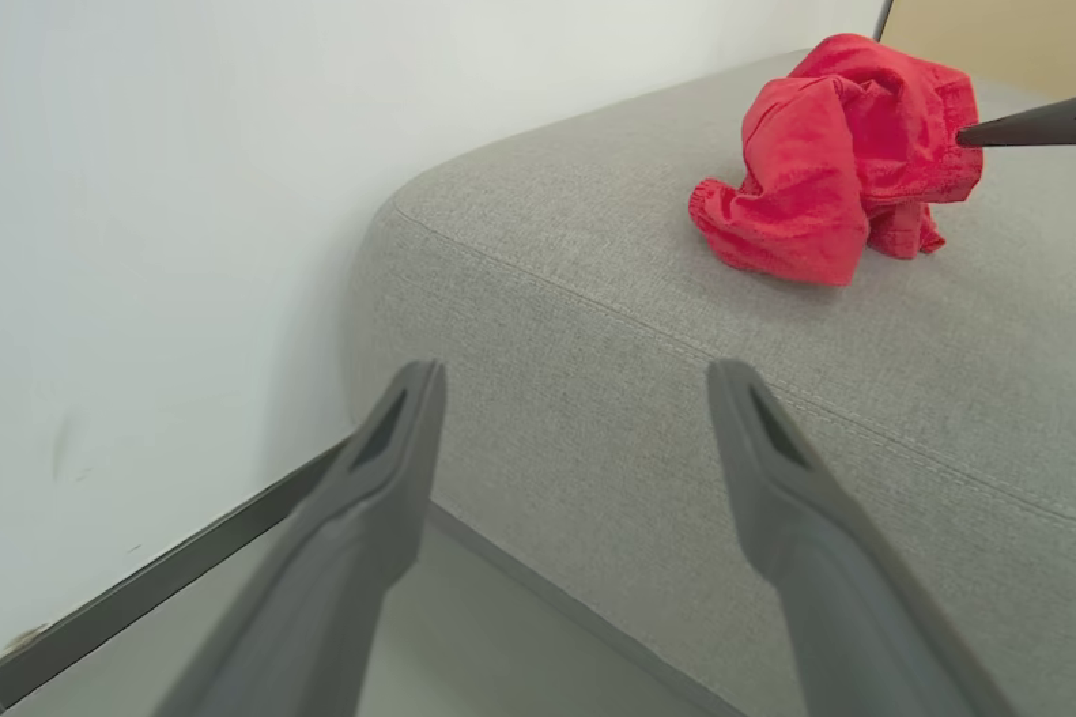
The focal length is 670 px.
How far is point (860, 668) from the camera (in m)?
0.06
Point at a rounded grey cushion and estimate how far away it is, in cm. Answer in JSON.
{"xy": [967, 374], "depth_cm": 32.8}
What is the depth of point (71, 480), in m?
0.42
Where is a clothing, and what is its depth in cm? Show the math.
Location: (853, 157)
Endpoints: (785, 278), (906, 54)
Size in pixels = √((906 - 785)² + (278 - 54)²) = 255 px
Actual size ≈ 14.0 cm
Distance = focal length · actual size / size in pixels = 670 · 14.0 / 255 = 36.8 cm
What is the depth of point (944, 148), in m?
0.36
